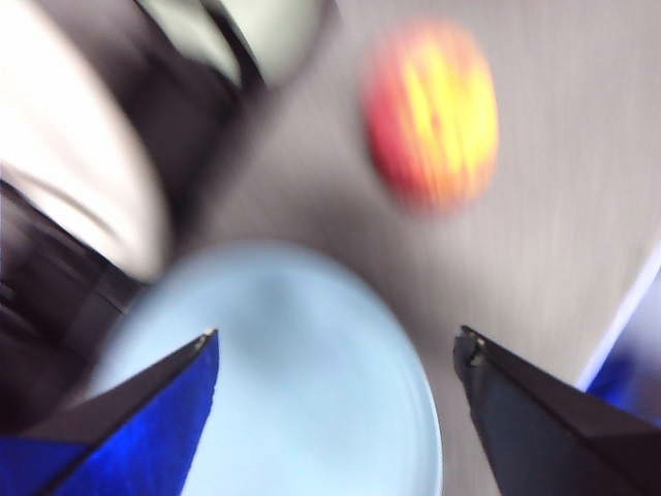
would 10 inches of forward travel leave the gripper short of the blue plate at <300, 392>
Yes or no? -> No
How much approach distance remains between the fingertips and the apple at <432, 114> in inches? -> 4.9 inches
Which way to the blue plate at <300, 392> from the tool tip, left or right? -> Left
Distance and direction, both horizontal and vertical, from the gripper's aim to the apple at <432, 114> in inches? -> Right 1.8 inches / up 2.1 inches
What's the vertical misalignment between the gripper heading and the blue plate at <300, 392>, seen in the wrist cam in inches? -> Down 3.9 inches
